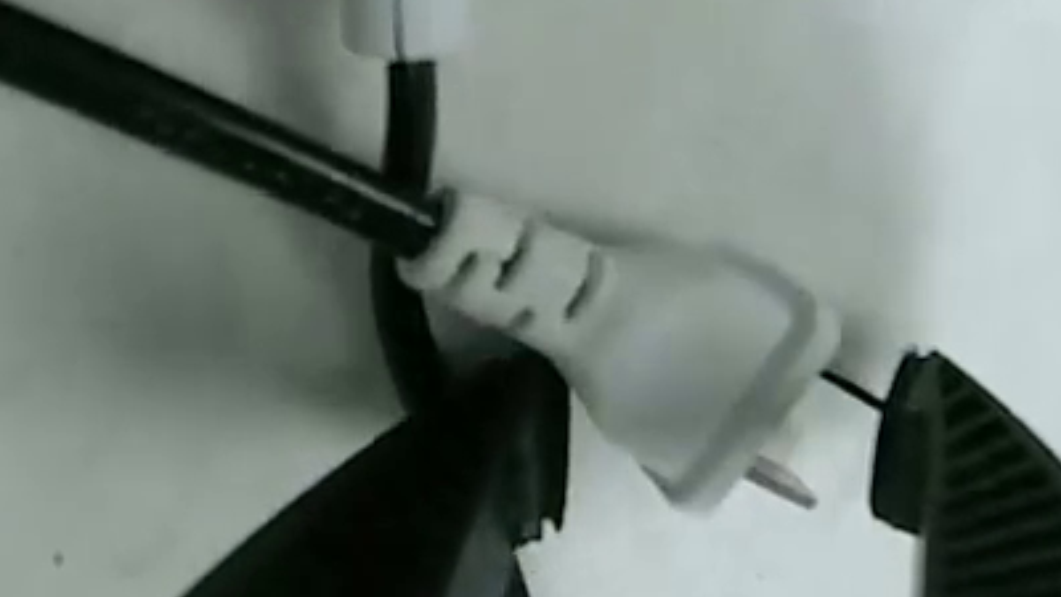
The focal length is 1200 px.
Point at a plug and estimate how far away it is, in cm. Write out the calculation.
Location: (690, 348)
Edges: (445, 210), (784, 424)
Size in the image = sqrt((784 - 445)**2 + (424 - 210)**2) = 401 px
Actual size ~ 3.8 cm
Depth = focal length * actual size / size in the image = 1200 * 3.8 / 401 = 11.4 cm
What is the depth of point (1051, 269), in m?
0.13
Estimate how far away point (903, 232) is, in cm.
12.6
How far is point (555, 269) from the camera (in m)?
0.11
